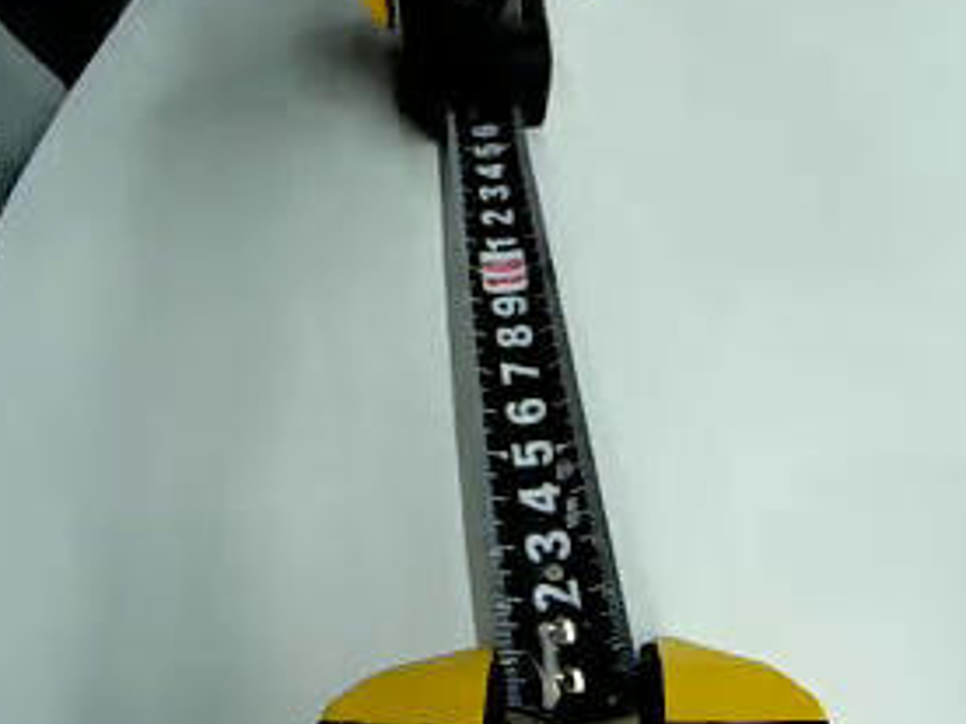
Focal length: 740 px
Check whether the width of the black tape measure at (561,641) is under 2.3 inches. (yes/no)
Yes

